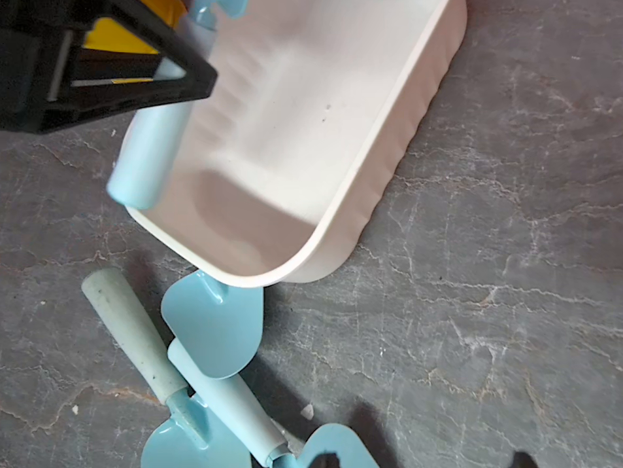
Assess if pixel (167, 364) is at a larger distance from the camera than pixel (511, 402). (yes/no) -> Yes
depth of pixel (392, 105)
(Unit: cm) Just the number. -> 23.1
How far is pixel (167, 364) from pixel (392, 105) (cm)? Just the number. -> 22.2
